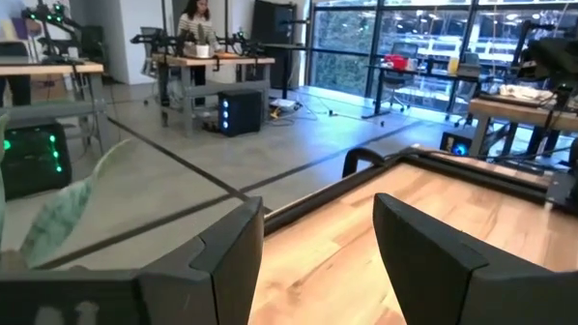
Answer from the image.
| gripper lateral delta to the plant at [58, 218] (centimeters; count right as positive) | -16.3 |
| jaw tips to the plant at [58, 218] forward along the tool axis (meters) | 0.081 |
